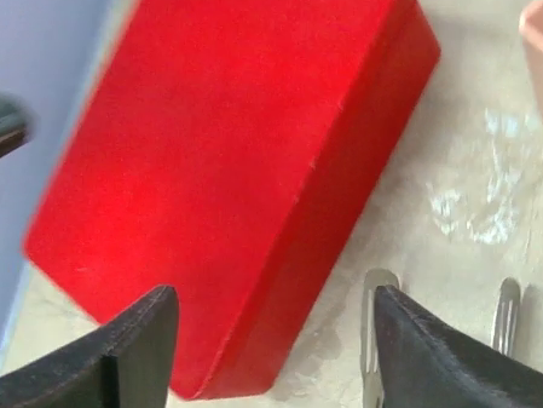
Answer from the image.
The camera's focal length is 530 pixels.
fingers to the red box at column 261, row 87 forward along the tool axis (mm) ... 167
gripper lateral delta to the red box at column 261, row 87 (mm) ... left by 9
